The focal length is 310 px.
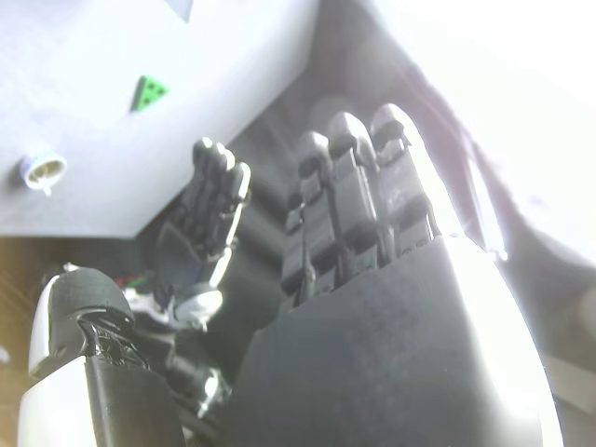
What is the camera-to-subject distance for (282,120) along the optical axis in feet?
2.666

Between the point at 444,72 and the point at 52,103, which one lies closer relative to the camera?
the point at 52,103

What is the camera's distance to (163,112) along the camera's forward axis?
1.473 ft

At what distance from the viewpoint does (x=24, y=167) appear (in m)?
0.302

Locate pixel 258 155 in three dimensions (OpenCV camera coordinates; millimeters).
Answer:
(-158, -217, 803)

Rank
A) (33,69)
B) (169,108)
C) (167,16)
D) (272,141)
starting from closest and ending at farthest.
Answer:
1. (33,69)
2. (167,16)
3. (169,108)
4. (272,141)

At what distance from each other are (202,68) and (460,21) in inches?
16.39

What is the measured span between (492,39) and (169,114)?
20.65 inches

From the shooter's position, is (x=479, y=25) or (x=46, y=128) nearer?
(x=46, y=128)

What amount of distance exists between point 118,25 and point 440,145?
0.597 m

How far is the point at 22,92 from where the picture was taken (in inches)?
10.02

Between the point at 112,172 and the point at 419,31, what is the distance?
56.4 cm

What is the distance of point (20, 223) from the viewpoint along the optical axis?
1.217 ft

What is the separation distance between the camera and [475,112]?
599mm

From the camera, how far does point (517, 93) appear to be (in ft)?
1.746

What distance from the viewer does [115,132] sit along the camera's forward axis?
1.295 feet

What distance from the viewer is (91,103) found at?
328 millimetres

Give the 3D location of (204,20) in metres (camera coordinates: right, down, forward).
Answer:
(-0.140, -0.267, 0.372)

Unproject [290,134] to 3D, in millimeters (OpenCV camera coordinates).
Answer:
(-76, -273, 810)

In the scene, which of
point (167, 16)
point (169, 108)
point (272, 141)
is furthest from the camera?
point (272, 141)

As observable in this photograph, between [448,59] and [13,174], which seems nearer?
[13,174]

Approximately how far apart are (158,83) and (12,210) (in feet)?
0.744

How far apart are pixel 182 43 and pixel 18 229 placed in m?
0.309
